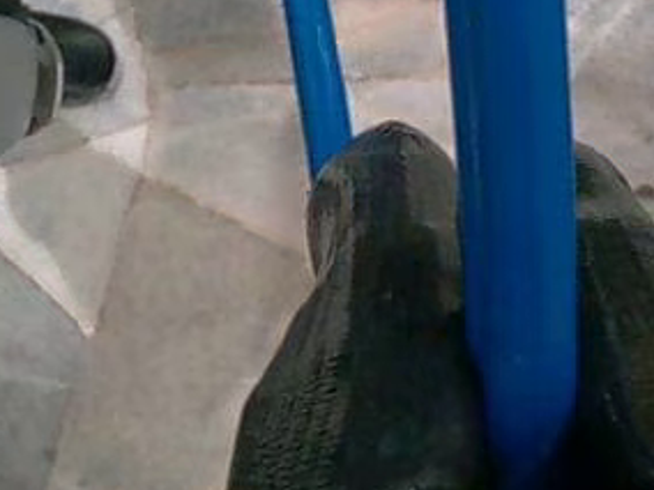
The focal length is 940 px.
Measured from the camera, point x=88, y=410 is 81.7 centimetres away.
Measured from the camera, point x=346, y=157 is 9.0 centimetres away.
Measured from the camera, point x=199, y=387 is 83.1 centimetres away.
Measured from the camera, point x=213, y=240 is 80.4 centimetres away.
